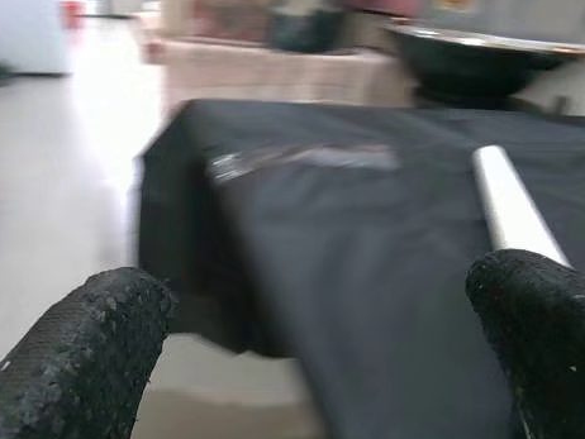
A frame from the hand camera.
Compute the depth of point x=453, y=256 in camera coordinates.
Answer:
It's 361 mm away.
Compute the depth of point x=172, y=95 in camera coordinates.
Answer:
It's 1127 mm away.
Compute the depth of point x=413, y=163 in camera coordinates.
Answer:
It's 521 mm away.
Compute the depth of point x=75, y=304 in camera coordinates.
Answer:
It's 77 mm away.
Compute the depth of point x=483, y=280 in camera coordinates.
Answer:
It's 99 mm away.
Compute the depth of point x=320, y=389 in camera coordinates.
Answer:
It's 241 mm away.
